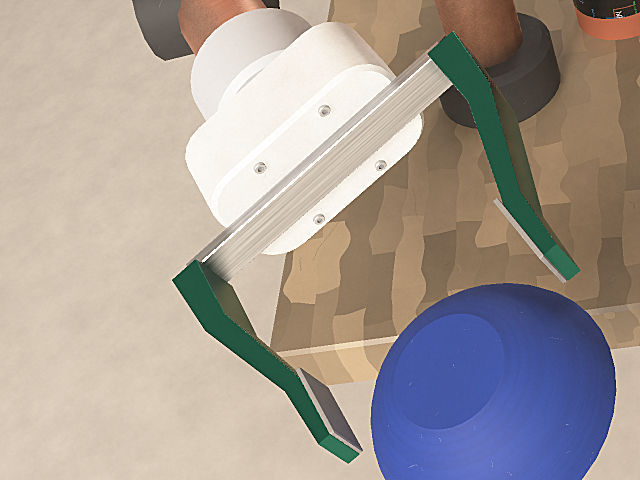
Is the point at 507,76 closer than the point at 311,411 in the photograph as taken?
No

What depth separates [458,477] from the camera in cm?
41.3

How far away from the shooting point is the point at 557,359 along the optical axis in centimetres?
41.4

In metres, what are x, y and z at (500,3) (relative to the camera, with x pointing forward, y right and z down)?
(0.687, 0.095, -0.124)

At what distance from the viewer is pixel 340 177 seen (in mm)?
527

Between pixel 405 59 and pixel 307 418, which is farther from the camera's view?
pixel 405 59

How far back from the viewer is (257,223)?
20.69 inches

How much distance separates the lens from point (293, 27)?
0.554 meters

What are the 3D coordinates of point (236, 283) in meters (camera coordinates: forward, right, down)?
(1.714, -0.109, 0.057)

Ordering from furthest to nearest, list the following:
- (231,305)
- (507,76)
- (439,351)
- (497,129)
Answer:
(507,76) > (231,305) > (497,129) > (439,351)

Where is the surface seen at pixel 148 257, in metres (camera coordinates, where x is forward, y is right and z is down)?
(1.811, -0.237, 0.024)

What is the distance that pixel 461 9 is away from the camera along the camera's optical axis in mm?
684

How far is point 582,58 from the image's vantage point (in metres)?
0.744

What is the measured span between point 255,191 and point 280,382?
0.089 metres

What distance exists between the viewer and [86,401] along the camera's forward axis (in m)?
1.649

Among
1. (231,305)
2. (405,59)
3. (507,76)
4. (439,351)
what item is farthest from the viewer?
(405,59)

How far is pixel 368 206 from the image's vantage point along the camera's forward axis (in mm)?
714

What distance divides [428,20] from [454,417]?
1.482 feet

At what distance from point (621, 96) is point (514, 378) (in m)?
0.339

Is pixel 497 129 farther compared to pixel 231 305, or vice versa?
pixel 231 305

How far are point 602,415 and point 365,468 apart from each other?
3.400ft

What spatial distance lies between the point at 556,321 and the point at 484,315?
0.023 meters

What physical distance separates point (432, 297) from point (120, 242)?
1253mm
